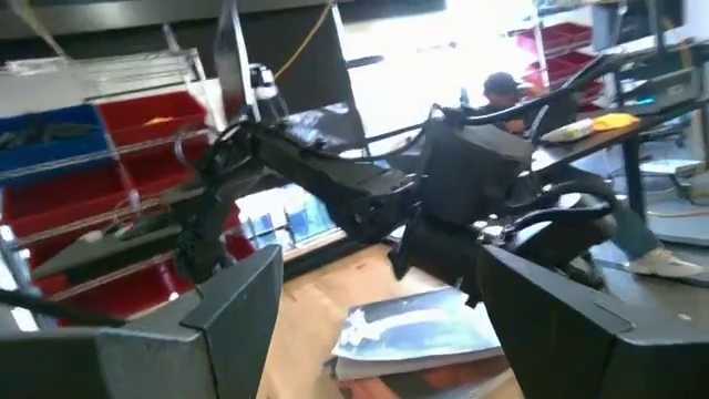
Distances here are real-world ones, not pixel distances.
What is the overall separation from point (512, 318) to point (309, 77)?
352.6 centimetres

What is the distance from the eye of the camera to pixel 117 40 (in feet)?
7.590

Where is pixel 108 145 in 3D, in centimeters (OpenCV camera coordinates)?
(-142.0, -31.3, 205.5)

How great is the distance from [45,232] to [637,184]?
3.343m

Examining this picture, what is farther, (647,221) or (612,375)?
(647,221)

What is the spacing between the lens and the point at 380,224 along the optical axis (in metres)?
0.313

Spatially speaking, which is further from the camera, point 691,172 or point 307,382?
point 691,172

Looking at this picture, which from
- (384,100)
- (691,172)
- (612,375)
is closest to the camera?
(612,375)

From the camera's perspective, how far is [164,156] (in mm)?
2203

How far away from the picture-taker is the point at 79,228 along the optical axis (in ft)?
6.678

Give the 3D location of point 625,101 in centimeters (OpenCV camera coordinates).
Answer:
(132.9, -48.2, 174.0)

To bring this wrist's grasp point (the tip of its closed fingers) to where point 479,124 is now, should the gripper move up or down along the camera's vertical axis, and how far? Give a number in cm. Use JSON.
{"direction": "up", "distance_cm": 7.9}

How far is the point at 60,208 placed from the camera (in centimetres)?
192.2

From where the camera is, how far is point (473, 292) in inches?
11.19

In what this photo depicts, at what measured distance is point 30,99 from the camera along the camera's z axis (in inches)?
81.15

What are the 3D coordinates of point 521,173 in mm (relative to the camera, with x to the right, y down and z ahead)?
(127, -20, 271)

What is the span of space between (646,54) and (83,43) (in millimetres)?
3512

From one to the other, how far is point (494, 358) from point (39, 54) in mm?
2968

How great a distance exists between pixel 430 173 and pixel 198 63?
8.639 ft

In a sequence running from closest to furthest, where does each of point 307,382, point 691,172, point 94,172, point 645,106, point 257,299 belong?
1. point 257,299
2. point 307,382
3. point 645,106
4. point 94,172
5. point 691,172

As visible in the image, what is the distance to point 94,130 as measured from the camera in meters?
2.030

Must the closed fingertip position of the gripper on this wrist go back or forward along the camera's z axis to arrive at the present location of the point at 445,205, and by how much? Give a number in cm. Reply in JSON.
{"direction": "forward", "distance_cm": 16.6}

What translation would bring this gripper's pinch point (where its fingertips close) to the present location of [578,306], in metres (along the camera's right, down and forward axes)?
(0.032, 0.002, -0.042)

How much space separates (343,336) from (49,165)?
2247mm

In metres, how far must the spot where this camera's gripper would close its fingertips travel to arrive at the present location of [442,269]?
0.198

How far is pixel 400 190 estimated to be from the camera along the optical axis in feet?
1.015

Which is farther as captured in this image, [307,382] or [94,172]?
[94,172]
